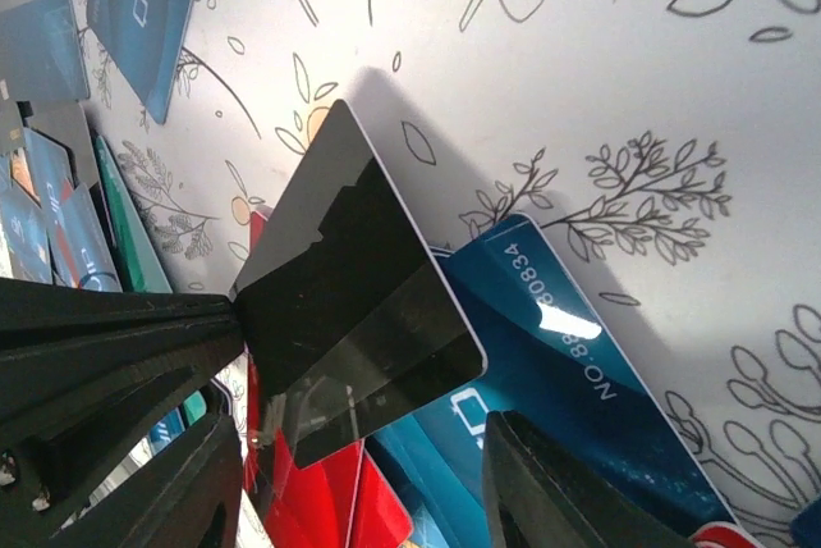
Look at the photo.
Which side of the black card located at (361, 339) needs a block so the blue card located at (33, 42) can't slide sideways into it, left or right, from the camera's view?
(a) right (b) left
(b)
Is the blue card located at (33, 42) in the direction the gripper goes when it moves left in the camera image?
(a) no (b) yes
(b)
If the camera may only move in a straight line, which of the blue card located at (33, 42) or the black card located at (361, 339) is the shorter trip to bump?
(a) the blue card (b) the black card
(b)
